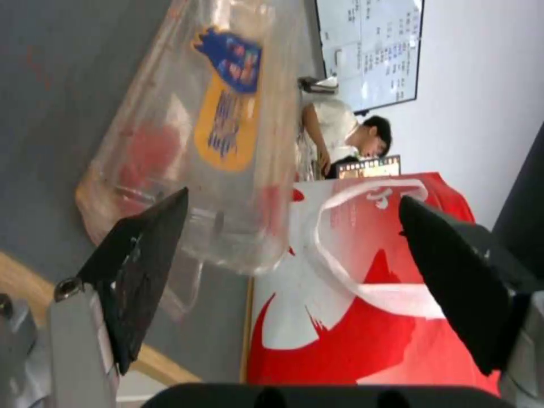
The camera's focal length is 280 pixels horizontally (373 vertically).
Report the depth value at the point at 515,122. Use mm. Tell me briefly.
It's about 2948 millimeters away.
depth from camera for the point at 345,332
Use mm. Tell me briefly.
297 millimeters, roughly.
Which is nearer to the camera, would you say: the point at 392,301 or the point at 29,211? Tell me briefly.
The point at 29,211 sits closer.
